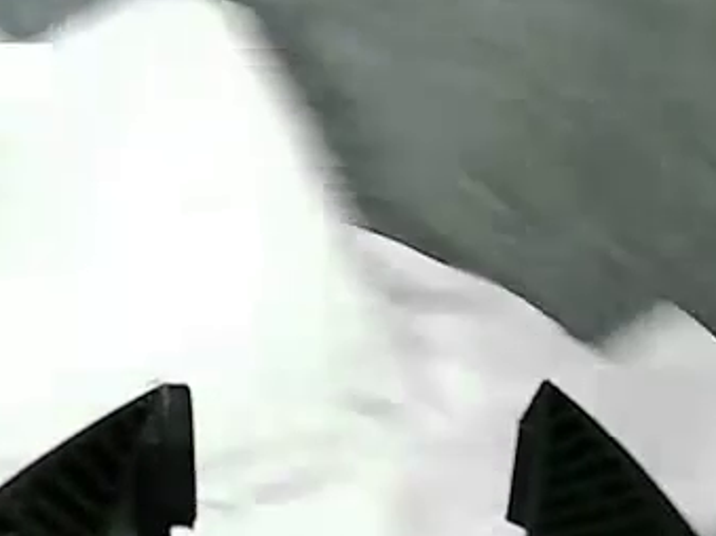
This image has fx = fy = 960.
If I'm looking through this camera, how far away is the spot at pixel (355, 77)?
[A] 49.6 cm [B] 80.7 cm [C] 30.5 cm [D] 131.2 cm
C
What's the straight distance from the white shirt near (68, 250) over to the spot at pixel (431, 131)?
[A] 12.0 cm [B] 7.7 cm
A
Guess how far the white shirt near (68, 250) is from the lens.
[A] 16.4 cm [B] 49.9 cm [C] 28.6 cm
C
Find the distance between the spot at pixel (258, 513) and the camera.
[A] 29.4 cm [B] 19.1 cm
A
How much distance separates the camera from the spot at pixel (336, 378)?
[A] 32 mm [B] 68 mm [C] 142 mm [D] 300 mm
D
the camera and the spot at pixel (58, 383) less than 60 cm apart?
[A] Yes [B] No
A
